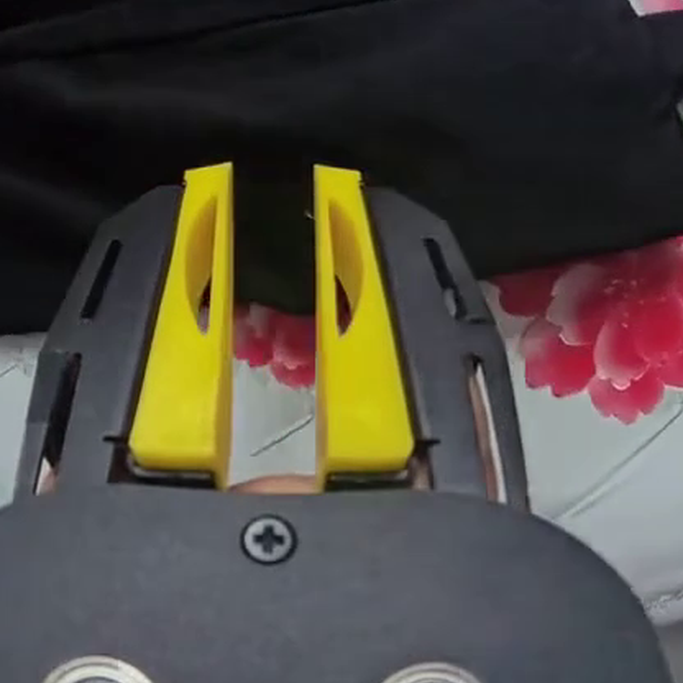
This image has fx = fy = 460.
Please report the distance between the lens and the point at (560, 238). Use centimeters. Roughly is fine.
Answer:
Its depth is about 23 cm.
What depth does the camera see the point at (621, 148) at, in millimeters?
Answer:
Roughly 211 mm.
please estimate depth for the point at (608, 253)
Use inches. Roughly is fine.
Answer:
Roughly 9 in from the viewpoint.
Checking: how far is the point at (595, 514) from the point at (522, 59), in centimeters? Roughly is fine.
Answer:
About 25 cm apart.
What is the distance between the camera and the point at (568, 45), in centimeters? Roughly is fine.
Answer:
Approximately 20 cm.
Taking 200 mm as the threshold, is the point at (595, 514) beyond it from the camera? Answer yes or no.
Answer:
Yes
